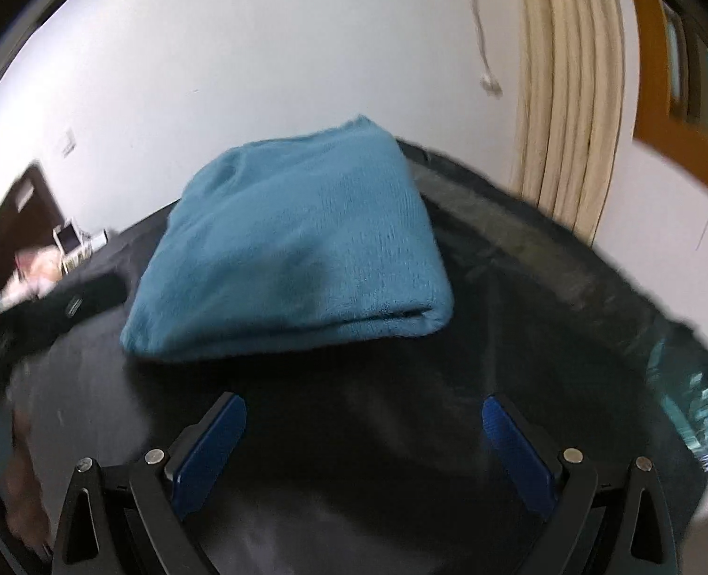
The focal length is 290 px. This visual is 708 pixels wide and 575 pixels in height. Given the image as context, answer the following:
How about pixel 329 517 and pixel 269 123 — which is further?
pixel 269 123

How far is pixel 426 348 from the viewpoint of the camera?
0.496 feet

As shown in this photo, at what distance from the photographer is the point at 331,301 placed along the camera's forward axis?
0.520 ft

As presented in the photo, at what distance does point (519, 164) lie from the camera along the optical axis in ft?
2.853

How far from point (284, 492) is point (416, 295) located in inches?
4.80

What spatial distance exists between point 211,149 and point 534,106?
105.2 cm

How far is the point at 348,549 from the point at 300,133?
3.193 feet

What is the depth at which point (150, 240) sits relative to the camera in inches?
13.23

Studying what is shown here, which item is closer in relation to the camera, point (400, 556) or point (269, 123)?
point (400, 556)

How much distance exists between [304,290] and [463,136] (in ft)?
3.196

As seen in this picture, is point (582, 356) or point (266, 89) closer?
point (582, 356)

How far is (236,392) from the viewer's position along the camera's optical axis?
161 mm

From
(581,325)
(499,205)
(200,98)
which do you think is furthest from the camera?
(200,98)

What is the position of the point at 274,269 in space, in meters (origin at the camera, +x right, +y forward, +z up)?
(-0.049, 0.176, 0.012)

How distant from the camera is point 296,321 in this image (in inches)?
6.25

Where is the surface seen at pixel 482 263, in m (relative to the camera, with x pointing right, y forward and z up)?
(0.085, 0.179, 0.017)

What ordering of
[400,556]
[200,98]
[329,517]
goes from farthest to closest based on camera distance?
1. [200,98]
2. [329,517]
3. [400,556]

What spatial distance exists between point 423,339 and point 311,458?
8.7 centimetres

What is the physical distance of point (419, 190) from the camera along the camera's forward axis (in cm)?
27.0

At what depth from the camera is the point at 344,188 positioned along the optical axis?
0.666 ft

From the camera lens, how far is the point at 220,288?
0.177 meters

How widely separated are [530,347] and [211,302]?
0.191m

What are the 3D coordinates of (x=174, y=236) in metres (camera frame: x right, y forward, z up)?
(-0.166, 0.229, 0.051)
